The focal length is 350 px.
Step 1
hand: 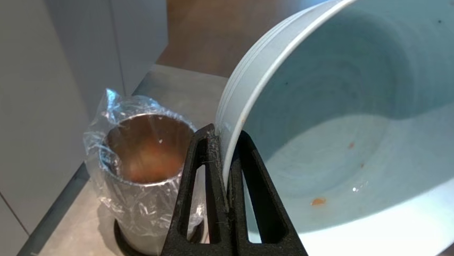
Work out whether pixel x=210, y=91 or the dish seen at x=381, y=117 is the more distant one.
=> Pixel x=210, y=91
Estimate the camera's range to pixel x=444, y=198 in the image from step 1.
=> 19.8cm
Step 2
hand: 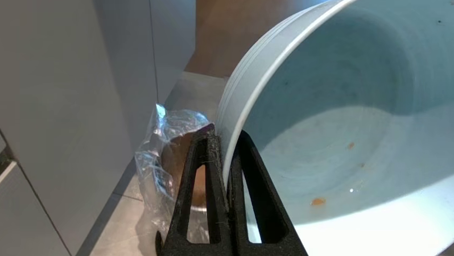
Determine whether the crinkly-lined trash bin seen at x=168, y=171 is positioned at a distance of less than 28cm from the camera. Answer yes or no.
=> No
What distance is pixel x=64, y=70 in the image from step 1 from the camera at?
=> 69.1cm
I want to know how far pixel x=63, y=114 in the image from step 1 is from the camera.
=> 71.5cm
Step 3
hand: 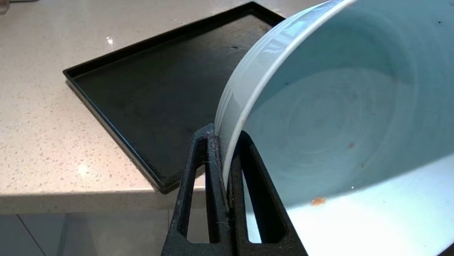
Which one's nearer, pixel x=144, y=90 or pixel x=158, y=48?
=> Pixel x=144, y=90
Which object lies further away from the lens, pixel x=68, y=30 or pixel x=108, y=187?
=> Pixel x=68, y=30
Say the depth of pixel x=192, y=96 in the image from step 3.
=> 43.9cm
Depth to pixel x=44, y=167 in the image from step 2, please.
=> 50.4cm
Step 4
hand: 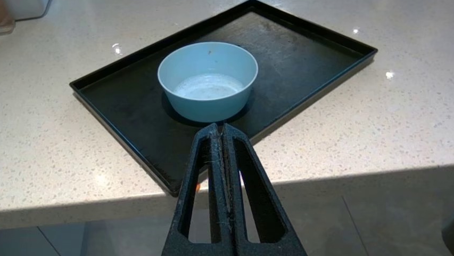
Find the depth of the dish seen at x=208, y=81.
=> 46.6cm
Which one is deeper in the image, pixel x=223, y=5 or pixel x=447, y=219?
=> Pixel x=447, y=219
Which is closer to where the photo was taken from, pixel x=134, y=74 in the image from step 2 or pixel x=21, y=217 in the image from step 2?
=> Pixel x=21, y=217 in the image from step 2
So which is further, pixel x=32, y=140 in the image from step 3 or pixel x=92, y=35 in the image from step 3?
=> Pixel x=92, y=35 in the image from step 3
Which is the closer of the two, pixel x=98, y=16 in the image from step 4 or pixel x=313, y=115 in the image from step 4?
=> Pixel x=313, y=115 in the image from step 4
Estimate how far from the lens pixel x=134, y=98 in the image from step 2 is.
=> 79.1cm
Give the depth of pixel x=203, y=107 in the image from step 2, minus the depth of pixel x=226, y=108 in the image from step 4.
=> 75.7cm
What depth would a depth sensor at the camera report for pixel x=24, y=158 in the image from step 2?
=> 45.4cm
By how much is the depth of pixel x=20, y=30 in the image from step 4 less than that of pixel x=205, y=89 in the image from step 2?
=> 64.8cm
